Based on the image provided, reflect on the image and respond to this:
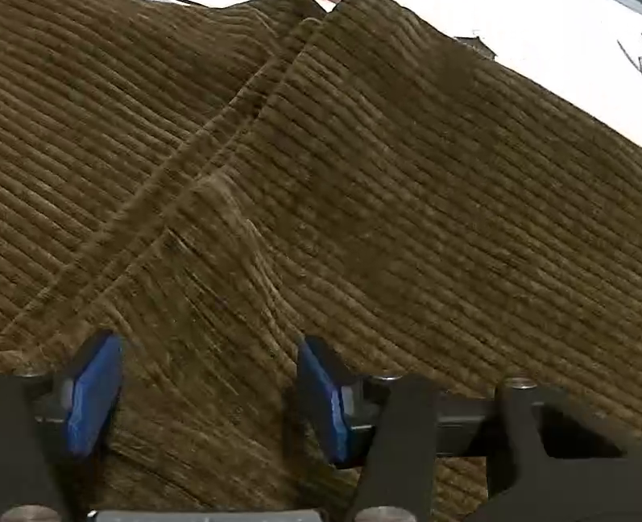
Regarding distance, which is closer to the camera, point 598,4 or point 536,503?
point 536,503

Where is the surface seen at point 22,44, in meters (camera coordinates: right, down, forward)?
(-0.132, -0.097, 0.233)

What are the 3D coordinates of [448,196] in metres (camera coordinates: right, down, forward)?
(0.050, -0.024, 0.229)

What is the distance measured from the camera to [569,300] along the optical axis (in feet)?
0.724

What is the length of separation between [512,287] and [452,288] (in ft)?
0.081

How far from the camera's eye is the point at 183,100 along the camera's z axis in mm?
238

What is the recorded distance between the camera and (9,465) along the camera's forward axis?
0.214 ft

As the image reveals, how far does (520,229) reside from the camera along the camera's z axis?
0.228 m

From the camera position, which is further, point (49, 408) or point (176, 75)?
point (176, 75)

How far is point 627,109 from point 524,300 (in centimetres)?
27.4

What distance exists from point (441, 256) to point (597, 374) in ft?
0.253

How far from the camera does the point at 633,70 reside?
446 millimetres

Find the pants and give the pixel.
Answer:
[134, 147]

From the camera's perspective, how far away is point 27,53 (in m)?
0.232

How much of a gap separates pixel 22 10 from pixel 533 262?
9.86 inches

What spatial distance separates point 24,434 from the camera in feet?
0.241

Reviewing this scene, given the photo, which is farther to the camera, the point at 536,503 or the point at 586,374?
the point at 586,374

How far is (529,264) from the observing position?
224mm
